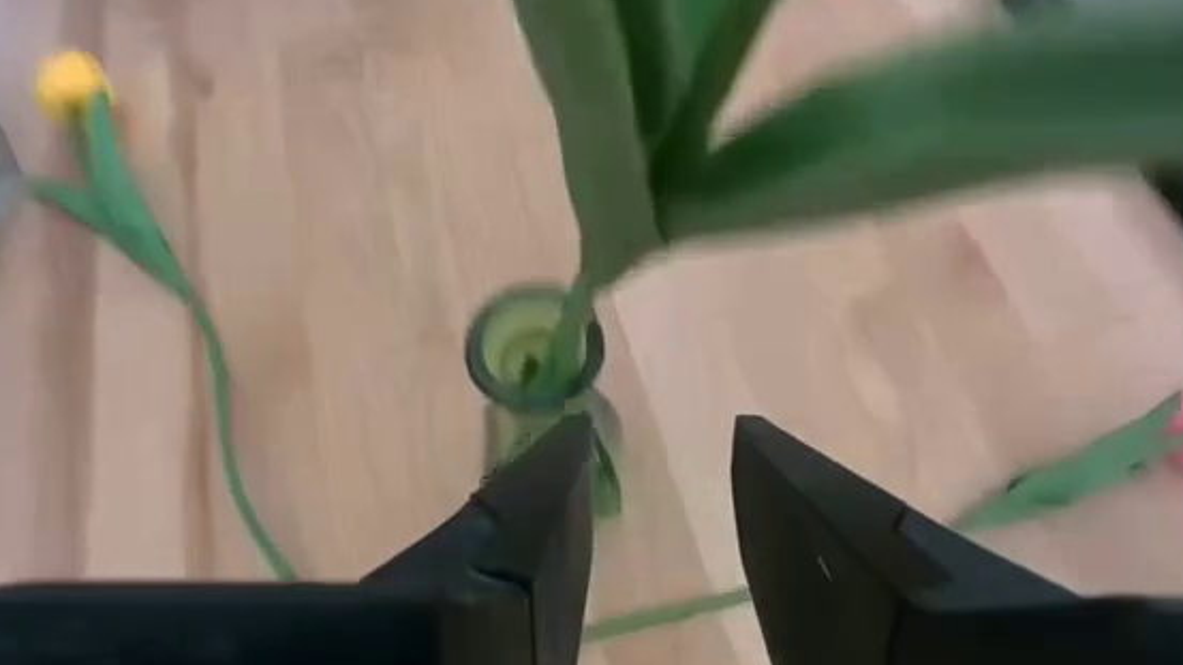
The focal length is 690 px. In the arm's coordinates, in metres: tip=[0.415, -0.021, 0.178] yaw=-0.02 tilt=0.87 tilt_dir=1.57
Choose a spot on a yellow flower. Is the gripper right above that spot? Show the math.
Yellow flower: pixel (71, 80)
Going straight down, the gripper lands at: (638, 592)
Gap right in the picture ≈ -0.277 m
Gap up in the picture ≈ 0.228 m
Picture right, in the arm's axes = (cos(yaw), sin(yaw)) = (cos(-0.02), sin(-0.02)) = (1.000, -0.020)
Picture up, in the arm's axes = (-sin(yaw), cos(yaw)) = (0.020, 1.000)
Move = gap right × picture right + gap up × picture up = -0.277 × (1.000, -0.020) + 0.228 × (0.020, 1.000) = (-0.272, 0.234) m
Target = tip + move = (0.415, -0.021) + (-0.272, 0.234) = (0.143, 0.213) m
Distance to move = √((-0.272)² + 0.234²) = 0.359 m
Lined up (within 0.02 m)? 0.359 ≥ 0.02, so no
